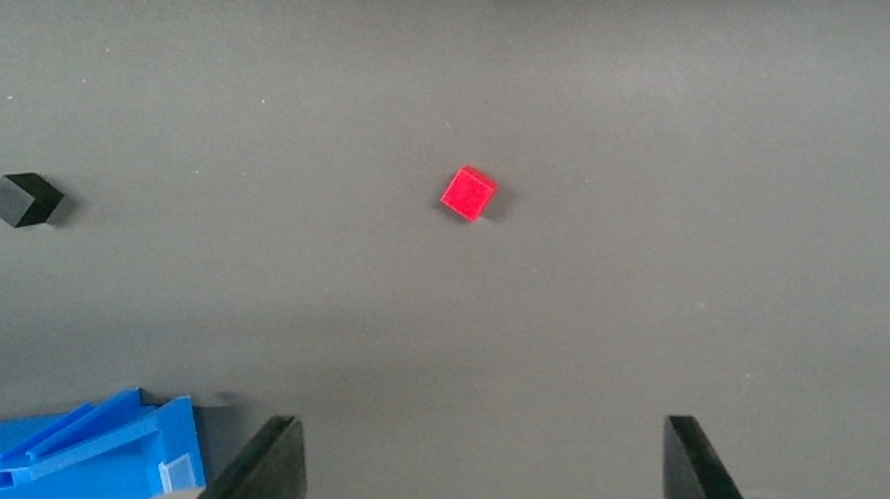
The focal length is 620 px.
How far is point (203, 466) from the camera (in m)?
0.61
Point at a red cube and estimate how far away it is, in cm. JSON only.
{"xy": [467, 194], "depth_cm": 55.8}
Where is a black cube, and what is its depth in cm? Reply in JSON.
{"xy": [27, 200], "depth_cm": 54.7}
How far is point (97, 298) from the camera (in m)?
0.59
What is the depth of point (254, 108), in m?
0.57
